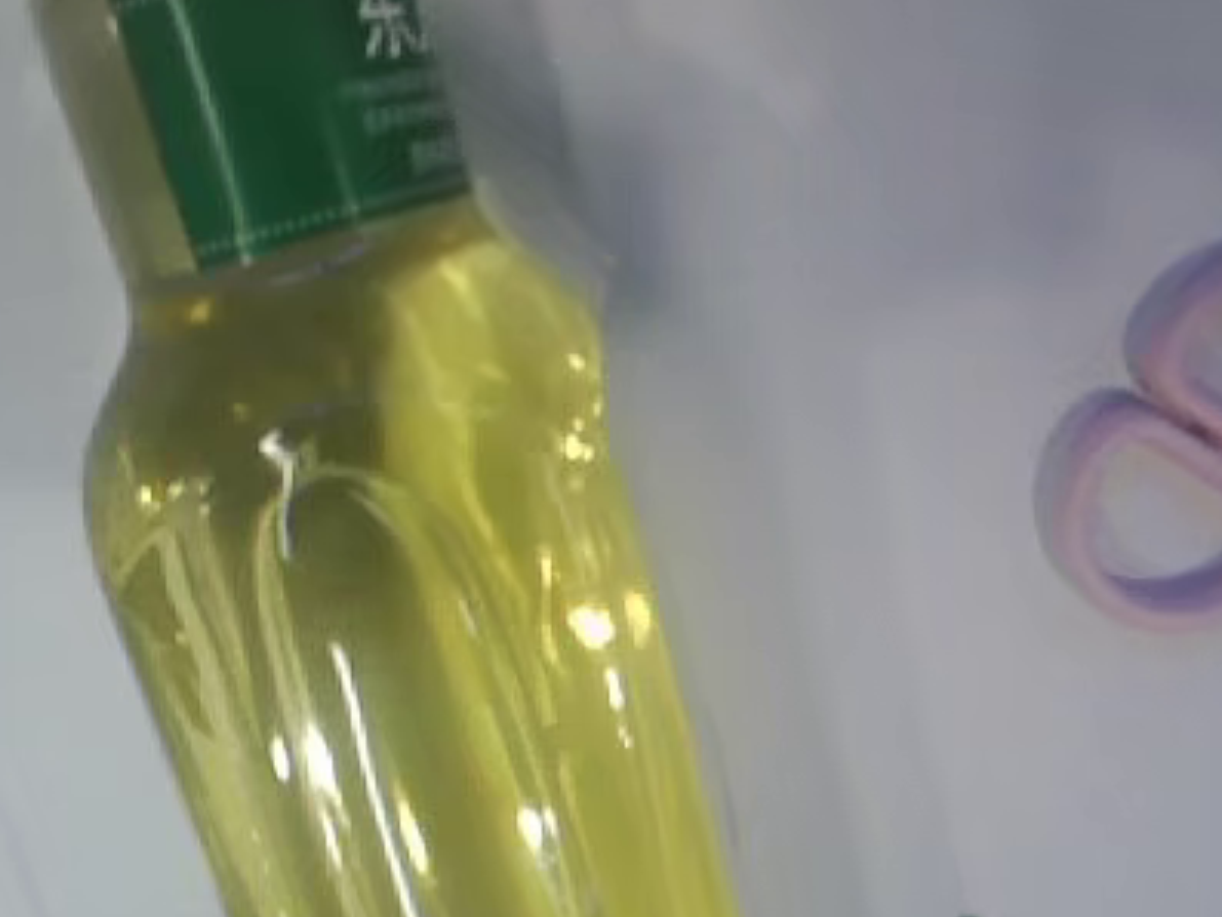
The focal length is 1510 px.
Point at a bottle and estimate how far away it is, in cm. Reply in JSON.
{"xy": [454, 887], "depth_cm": 17.0}
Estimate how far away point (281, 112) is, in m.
0.151
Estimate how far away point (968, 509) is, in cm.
21.4
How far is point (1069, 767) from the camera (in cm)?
22.6
